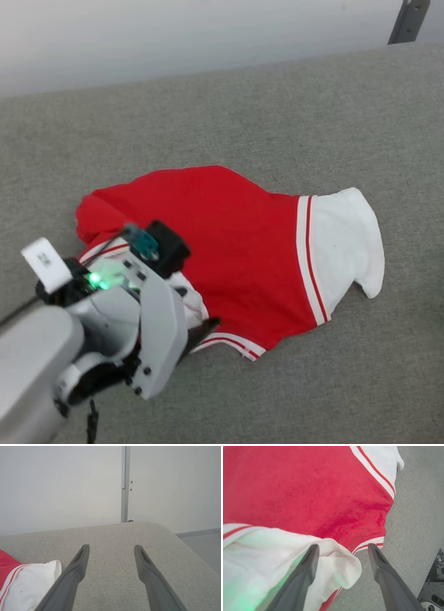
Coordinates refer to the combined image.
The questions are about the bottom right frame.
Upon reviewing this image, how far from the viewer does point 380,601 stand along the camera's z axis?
6.55 inches

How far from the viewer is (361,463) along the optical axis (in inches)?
5.83

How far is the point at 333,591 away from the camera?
12.3cm

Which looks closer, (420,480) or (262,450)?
(262,450)

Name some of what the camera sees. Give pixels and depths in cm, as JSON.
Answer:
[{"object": "cushion", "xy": [416, 502], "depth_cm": 20.1}, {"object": "garment", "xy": [285, 490], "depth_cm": 12.5}]

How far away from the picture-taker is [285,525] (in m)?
0.124

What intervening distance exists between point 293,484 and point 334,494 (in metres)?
0.042

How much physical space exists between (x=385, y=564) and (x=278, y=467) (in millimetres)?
131

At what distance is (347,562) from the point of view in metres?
0.119

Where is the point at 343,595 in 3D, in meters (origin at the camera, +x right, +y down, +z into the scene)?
(0.013, 0.086, 0.157)

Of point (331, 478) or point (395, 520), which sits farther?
point (395, 520)

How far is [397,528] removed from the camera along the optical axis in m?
0.185

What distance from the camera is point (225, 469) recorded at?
119 millimetres

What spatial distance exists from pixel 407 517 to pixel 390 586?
165 millimetres

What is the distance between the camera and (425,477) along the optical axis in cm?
21.6

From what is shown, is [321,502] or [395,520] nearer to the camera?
[321,502]

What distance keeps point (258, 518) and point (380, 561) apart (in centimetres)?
11.3

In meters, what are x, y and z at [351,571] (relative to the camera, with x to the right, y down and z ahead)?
(0.018, 0.041, 0.117)
